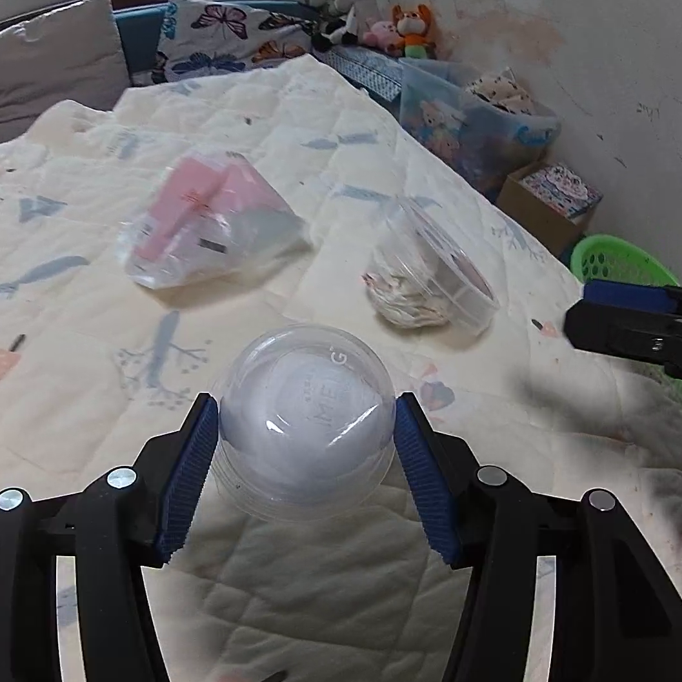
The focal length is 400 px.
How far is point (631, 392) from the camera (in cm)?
20.0
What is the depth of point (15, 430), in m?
0.154
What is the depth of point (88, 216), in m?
0.268
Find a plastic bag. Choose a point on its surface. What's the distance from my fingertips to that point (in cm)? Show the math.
Where the fingertips would meet: at (301, 404), depth ≈ 13.1 cm
Plastic bag: at (215, 219), depth ≈ 20.9 cm
Ahead = object depth − fingertip depth = 20.9 − 13.1 = 7.8 cm
Right of the fingertips ≈ -4.7 cm
Down from the fingertips ≈ -8.0 cm
Distance = √(ahead² + right² + down²) = √(7.8² + (-4.7)² + (-8.0)²) = 12.1 cm
